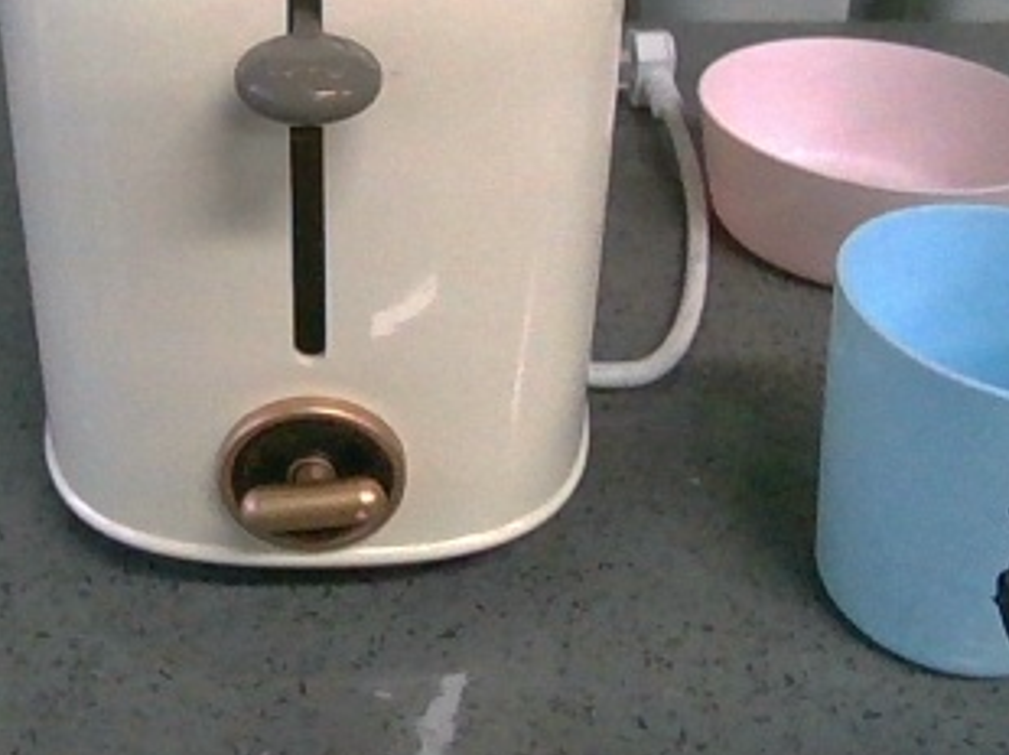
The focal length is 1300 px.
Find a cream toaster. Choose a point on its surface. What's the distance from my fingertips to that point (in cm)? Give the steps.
Where the fingertips would meet: pixel (451, 497), depth ≈ 10.2 cm
Cream toaster: pixel (314, 60), depth ≈ 20.9 cm
Forward = object depth − fingertip depth = 20.9 − 10.2 = 10.7 cm
Right of the fingertips ≈ -1.3 cm
Down from the fingertips ≈ -4.8 cm
Total distance = √(forward² + right² + down²) = √(10.7² + (-1.3)² + (-4.8)²) = 11.8 cm
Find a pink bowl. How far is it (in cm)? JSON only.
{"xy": [834, 131], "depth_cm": 48.4}
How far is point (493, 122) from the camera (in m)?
0.241
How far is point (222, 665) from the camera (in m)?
0.284
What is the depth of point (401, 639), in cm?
29.0
